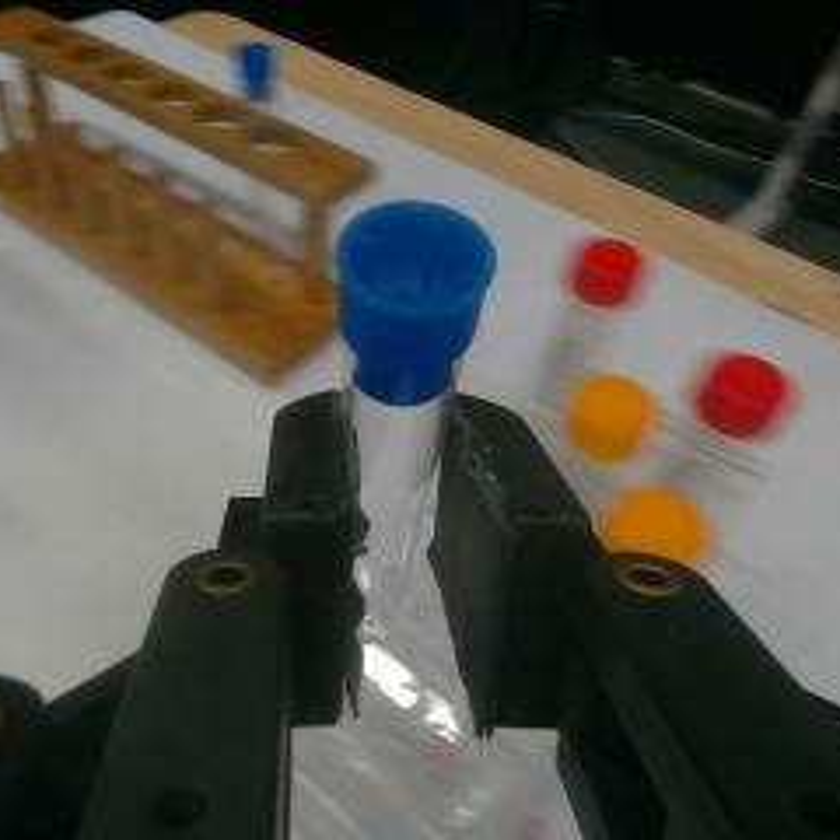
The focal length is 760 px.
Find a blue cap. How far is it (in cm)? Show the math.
Pixel: (414, 246)
Opposite edges: (416, 204), (416, 404)
Span in the image = 404 - 204 = 200 px
Actual span ≈ 1.9 cm
Depth = focal length × actual span / span in the image = 760 × 1.9 / 200 = 7.2 cm
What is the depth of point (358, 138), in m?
0.506
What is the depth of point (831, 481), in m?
0.323
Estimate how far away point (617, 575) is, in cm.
7.2
